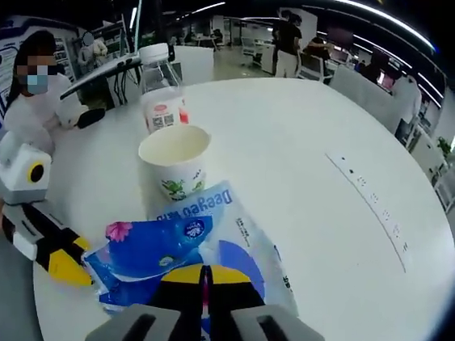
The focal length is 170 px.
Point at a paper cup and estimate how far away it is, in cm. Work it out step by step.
Location: (172, 151)
Opposite edges: (165, 127), (197, 191)
Apparent span = √((197 − 165)² + (191 − 127)²) = 72 px
Real span ≈ 8.1 cm
Depth = focal length × real span ÷ apparent span = 170 × 8.1 ÷ 72 = 19.1 cm
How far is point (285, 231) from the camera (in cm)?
18.2
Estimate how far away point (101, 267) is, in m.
0.137
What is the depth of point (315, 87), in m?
0.533
